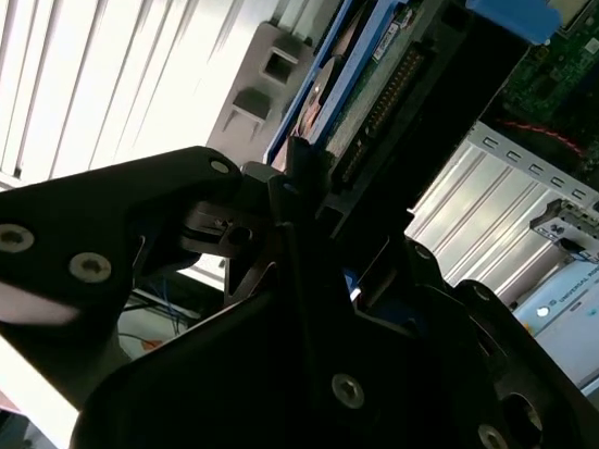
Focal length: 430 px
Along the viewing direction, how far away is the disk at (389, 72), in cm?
Roughly 10.7 centimeters
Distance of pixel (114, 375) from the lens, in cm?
Roughly 6.2 centimeters
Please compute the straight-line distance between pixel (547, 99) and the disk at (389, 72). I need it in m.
Roughly 0.420 meters
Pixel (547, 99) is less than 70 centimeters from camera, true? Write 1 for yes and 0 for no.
1
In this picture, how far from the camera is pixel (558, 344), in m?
Roughly 0.612 meters
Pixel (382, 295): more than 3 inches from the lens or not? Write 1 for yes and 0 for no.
1
